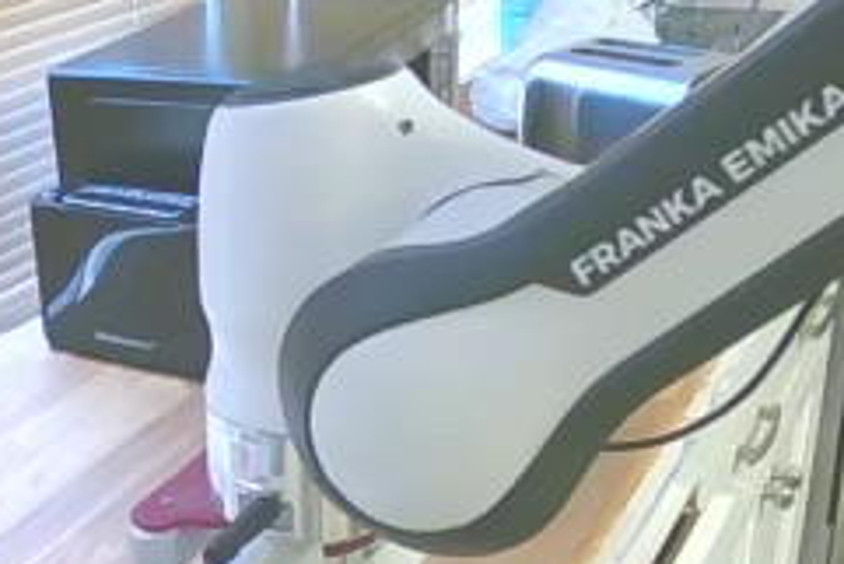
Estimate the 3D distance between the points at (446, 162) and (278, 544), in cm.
16.5
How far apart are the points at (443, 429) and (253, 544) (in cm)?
15.9
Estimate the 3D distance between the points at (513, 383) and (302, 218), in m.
0.131
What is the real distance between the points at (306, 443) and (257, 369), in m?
0.099
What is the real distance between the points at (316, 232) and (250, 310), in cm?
4.0
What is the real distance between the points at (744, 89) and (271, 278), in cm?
19.4
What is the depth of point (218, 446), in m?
0.555
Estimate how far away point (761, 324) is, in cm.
37.0
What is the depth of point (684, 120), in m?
0.362
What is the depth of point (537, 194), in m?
0.475
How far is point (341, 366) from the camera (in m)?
0.411
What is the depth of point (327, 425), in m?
0.418
